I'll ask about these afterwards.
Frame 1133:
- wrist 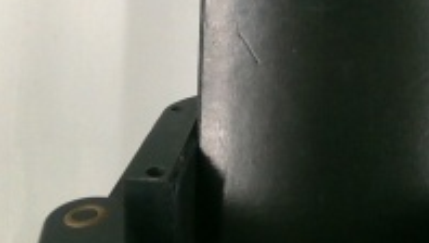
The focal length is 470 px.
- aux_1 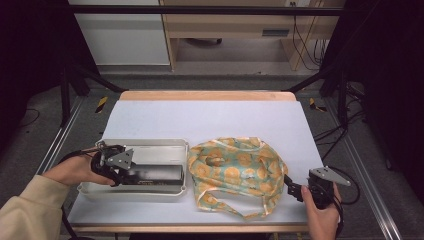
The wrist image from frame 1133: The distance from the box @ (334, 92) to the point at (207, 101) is 0.022 meters.
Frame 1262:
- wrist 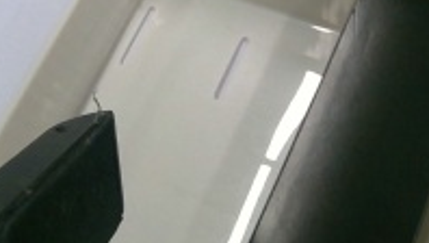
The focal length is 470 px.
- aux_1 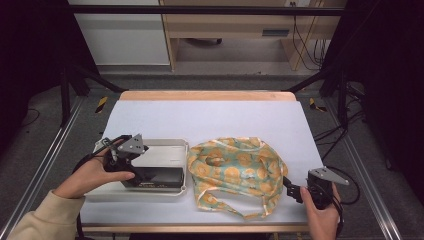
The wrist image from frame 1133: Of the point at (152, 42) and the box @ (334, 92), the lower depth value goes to the box @ (334, 92).
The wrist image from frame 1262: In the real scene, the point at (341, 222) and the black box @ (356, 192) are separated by 0.011 meters, point to point.
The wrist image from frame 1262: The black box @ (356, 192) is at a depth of 0.148 meters.
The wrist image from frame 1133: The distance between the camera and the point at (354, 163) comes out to 0.078 meters.
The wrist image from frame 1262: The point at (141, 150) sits 0.232 meters from the camera.
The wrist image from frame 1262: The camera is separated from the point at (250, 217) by 0.211 meters.
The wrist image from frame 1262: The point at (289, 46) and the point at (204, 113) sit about 0.053 meters from each other.
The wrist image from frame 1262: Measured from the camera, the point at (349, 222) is 0.146 meters away.
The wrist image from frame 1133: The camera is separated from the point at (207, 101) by 0.084 meters.
